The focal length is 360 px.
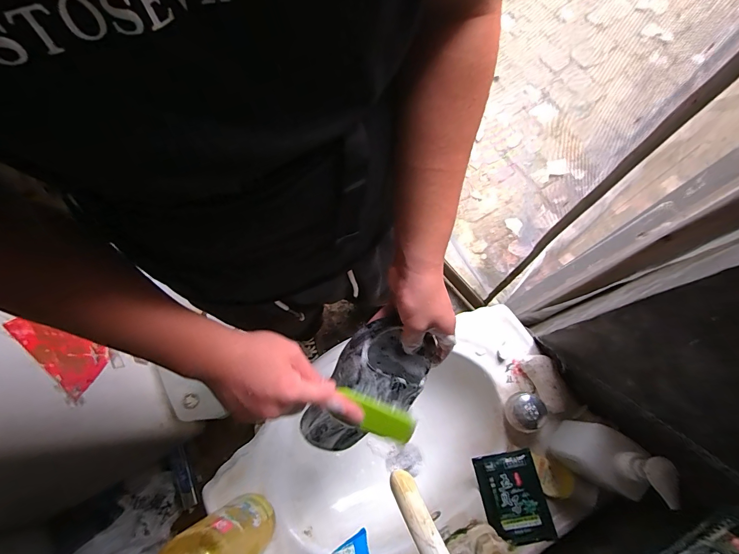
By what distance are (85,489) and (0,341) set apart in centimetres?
73.8

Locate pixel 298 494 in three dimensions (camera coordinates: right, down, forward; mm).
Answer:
(-119, 361, 601)

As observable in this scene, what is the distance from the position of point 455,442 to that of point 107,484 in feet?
3.795

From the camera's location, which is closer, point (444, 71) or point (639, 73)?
point (444, 71)

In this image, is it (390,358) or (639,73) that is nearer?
(390,358)

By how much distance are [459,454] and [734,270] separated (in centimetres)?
49.5

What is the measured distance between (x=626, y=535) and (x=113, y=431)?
962 mm

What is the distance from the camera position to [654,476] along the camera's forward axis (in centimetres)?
38.7

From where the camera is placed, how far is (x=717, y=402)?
1.154 ft

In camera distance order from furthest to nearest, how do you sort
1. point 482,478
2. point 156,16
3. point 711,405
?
point 482,478 > point 711,405 > point 156,16

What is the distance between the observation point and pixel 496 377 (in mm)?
602

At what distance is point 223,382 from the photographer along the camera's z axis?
374mm

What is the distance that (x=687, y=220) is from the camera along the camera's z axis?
1.469 feet

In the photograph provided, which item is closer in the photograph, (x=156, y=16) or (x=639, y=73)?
(x=156, y=16)

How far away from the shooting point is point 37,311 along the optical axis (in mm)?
315

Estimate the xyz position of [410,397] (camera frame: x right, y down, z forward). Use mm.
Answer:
(54, 159, 478)

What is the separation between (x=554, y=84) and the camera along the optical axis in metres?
1.672

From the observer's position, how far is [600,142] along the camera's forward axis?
156.4 cm

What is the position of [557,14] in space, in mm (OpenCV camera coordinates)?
(917, -1279, 1768)

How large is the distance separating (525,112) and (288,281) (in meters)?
1.566

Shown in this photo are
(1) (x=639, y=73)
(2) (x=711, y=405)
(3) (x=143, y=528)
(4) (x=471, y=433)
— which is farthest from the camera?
(1) (x=639, y=73)

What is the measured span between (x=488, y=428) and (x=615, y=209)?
0.400m

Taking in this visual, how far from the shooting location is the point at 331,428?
0.567 meters
